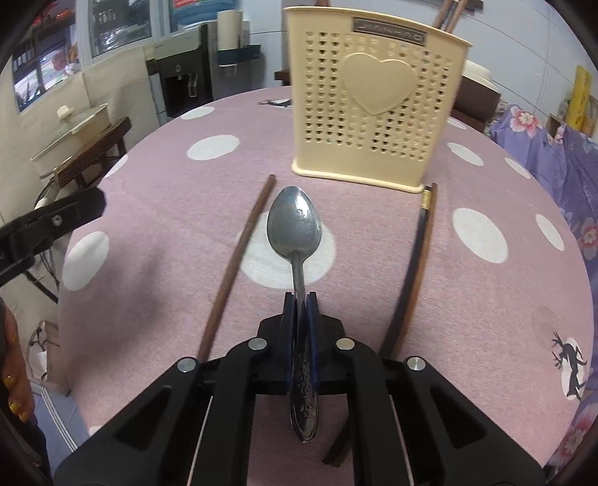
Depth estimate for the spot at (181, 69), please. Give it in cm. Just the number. 62.5
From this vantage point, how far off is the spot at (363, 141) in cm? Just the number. 17.8
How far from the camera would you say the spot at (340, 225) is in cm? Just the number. 17.3
